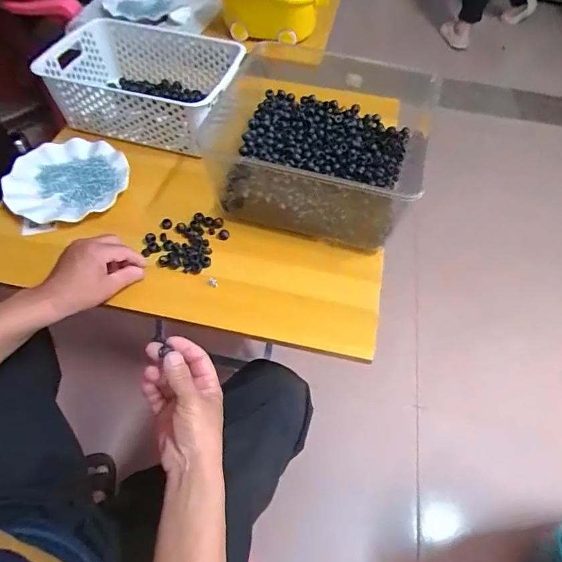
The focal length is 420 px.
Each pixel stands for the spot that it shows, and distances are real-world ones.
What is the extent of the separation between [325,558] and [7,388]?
66.3 centimetres

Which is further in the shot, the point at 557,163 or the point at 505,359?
the point at 557,163

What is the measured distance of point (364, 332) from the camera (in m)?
0.545

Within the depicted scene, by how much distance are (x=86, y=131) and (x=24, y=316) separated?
1.333 feet

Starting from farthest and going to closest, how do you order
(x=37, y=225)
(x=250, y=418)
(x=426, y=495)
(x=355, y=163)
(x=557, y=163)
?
(x=557, y=163) → (x=426, y=495) → (x=355, y=163) → (x=37, y=225) → (x=250, y=418)

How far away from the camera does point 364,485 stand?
922 mm

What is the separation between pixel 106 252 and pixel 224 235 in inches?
6.70

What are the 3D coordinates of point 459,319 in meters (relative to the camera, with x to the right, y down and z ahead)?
(0.551, 0.119, 1.298)

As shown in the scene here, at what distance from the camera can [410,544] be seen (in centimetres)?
88.3

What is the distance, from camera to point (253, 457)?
53.2 cm

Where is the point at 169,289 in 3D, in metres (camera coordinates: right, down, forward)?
(-0.154, 0.011, 0.582)

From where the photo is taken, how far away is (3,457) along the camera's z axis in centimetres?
53.3

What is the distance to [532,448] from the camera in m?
1.143

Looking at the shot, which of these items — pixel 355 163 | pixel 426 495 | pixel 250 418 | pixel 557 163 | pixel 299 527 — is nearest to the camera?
pixel 250 418

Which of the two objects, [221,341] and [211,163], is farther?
[221,341]

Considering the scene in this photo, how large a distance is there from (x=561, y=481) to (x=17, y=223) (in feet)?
4.415

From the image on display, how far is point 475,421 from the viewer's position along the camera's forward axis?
121.8 centimetres

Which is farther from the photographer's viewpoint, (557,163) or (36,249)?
(557,163)

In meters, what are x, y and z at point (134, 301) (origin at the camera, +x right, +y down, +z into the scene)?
(-0.195, 0.027, 0.562)

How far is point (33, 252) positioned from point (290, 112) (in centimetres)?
46.6

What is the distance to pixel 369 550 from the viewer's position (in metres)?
0.866

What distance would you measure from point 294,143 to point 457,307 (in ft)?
2.804

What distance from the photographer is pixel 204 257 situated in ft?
1.976
